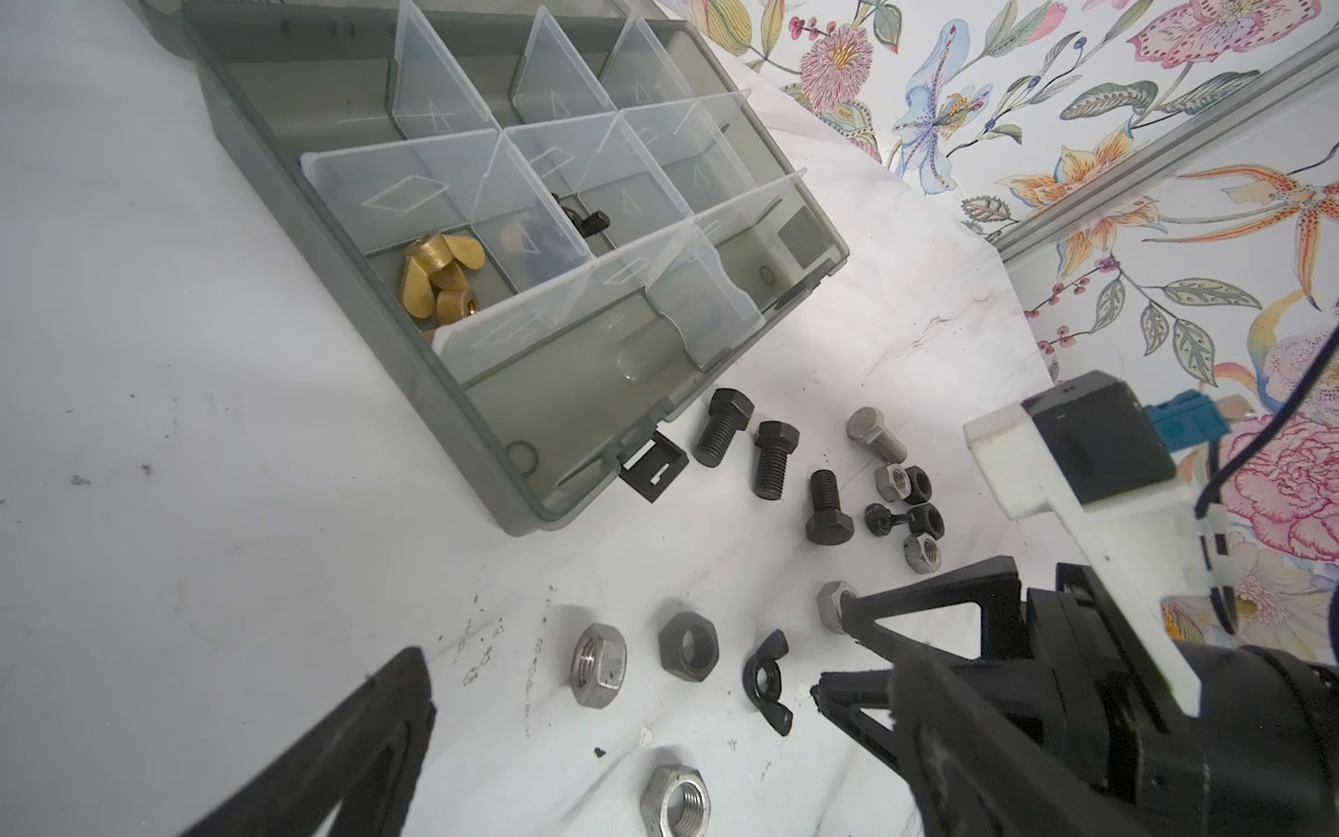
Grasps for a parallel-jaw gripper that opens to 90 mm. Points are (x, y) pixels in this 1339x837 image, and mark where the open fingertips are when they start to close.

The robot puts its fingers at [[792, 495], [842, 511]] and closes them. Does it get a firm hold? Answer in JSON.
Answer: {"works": true}

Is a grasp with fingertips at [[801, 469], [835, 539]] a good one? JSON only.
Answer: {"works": false, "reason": "slips"}

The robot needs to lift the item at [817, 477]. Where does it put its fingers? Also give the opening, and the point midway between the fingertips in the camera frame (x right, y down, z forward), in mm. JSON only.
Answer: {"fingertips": [[799, 494], [842, 548]], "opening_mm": 42, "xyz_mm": [97, 66, 288]}

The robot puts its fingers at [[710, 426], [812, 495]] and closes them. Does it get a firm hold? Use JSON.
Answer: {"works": false, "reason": "blocked"}

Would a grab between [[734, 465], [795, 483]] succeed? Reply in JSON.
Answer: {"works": true}

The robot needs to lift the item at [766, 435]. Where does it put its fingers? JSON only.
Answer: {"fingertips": [[759, 414], [771, 515]]}

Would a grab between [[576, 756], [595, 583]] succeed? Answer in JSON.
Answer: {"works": true}

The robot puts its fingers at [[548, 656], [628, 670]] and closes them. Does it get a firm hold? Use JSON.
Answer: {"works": true}

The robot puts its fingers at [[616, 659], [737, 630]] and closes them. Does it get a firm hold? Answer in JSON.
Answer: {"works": false, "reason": "blocked"}

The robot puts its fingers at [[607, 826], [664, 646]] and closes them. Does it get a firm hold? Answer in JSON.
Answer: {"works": false, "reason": "finger_hits_object"}

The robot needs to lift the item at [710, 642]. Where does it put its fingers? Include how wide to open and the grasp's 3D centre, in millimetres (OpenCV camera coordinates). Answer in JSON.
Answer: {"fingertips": [[680, 585], [685, 709]], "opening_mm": 47, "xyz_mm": [9, 101, 212]}

